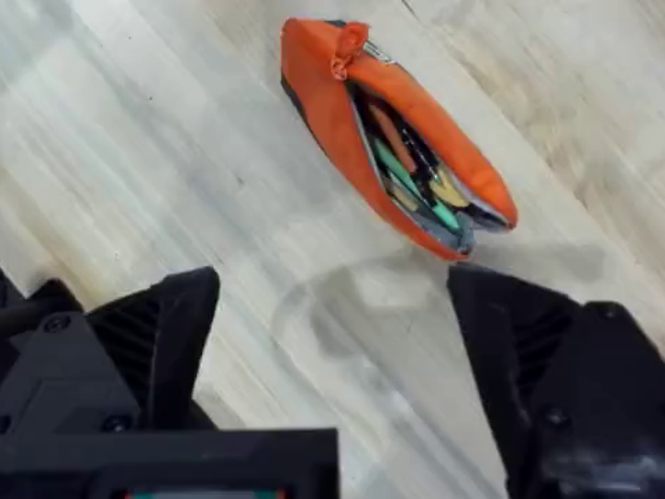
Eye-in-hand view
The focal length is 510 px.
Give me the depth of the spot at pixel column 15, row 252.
Its depth is about 49.1 cm.
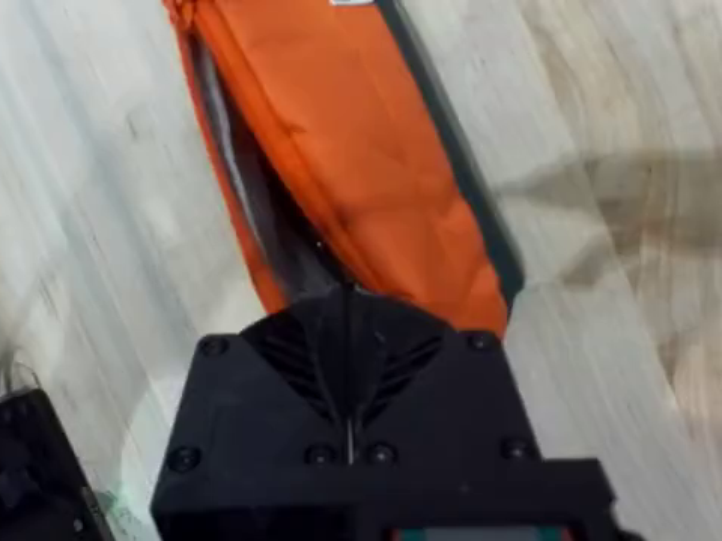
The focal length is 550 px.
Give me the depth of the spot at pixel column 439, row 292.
Its depth is about 21.1 cm.
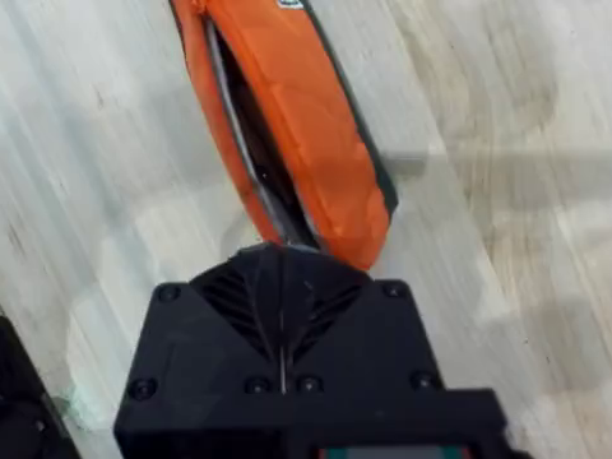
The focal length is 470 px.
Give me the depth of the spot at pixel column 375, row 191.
Its depth is about 26.3 cm.
